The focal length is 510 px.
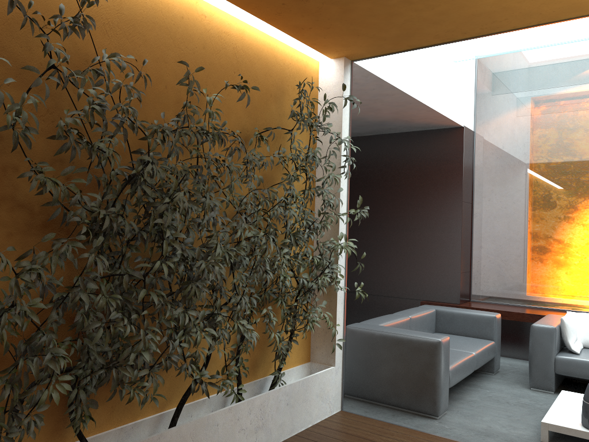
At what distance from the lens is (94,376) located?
2509 millimetres

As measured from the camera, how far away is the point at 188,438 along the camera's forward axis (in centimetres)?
293

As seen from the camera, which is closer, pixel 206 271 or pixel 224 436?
pixel 206 271

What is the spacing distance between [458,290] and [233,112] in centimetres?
453

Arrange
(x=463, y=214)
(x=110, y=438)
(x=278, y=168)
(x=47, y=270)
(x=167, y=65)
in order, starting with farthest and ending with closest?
1. (x=463, y=214)
2. (x=278, y=168)
3. (x=167, y=65)
4. (x=110, y=438)
5. (x=47, y=270)

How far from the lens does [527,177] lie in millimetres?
6839

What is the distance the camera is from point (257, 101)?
3770 mm

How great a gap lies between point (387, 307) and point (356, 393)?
2.94 m

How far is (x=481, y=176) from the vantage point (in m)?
7.20

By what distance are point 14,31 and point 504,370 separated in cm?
568

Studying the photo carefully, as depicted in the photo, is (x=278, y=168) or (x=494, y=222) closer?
(x=278, y=168)

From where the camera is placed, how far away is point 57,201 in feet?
7.41

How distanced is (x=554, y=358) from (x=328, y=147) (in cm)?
315

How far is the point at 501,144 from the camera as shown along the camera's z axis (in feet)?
23.1

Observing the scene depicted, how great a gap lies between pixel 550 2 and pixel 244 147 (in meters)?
2.12

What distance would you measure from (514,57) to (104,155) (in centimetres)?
632

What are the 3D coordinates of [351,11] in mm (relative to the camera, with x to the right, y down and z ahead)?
(384, -1403, 3423)

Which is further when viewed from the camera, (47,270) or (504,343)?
(504,343)

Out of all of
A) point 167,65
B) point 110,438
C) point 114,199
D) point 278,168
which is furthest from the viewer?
point 278,168

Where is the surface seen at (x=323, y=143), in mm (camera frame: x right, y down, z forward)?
(250, -665, 4388)

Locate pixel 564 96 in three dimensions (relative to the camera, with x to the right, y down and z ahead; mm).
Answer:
(3502, -1615, 6614)

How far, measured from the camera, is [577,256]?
255 inches

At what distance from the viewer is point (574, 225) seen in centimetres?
650
